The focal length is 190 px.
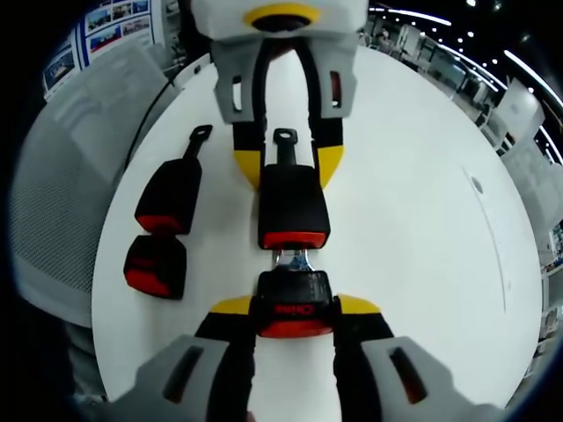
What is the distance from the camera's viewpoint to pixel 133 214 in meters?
0.150

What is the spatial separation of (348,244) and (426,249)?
9.3 centimetres

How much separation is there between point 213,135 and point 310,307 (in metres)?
0.218

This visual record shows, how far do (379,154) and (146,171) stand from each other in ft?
0.972

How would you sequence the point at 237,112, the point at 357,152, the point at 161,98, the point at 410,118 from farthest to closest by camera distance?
the point at 410,118
the point at 161,98
the point at 357,152
the point at 237,112

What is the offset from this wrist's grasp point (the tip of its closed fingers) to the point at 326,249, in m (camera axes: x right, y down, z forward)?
(0.028, -0.033, 0.024)

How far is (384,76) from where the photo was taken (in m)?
0.430

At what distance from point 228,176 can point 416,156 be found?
0.261 metres

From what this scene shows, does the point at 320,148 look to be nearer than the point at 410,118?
Yes

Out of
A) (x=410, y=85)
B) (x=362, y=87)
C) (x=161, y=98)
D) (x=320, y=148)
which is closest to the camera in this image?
(x=320, y=148)

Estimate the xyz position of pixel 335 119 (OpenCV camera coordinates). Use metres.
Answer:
(0.035, -0.070, 0.120)

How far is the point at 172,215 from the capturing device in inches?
4.84

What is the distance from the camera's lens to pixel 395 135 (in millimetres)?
240

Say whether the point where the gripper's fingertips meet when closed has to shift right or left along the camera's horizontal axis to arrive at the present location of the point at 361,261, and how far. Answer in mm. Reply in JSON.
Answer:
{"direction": "right", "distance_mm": 59}

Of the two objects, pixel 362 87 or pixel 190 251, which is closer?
pixel 190 251

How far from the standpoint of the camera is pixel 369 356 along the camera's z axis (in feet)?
0.167

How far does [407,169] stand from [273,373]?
0.267m

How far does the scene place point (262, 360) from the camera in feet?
0.342

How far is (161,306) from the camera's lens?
0.375 feet

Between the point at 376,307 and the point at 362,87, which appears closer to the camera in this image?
the point at 376,307

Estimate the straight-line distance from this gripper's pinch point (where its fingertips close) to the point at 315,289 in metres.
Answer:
0.025

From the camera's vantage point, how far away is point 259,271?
137 millimetres

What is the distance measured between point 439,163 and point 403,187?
131 millimetres

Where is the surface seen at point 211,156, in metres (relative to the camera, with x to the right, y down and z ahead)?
(-0.086, -0.066, 0.191)

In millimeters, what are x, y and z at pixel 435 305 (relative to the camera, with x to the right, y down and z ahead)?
(148, 91, 124)

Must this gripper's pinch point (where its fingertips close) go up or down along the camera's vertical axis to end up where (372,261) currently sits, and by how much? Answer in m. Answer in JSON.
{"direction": "up", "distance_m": 0.021}

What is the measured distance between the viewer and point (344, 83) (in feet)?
0.332
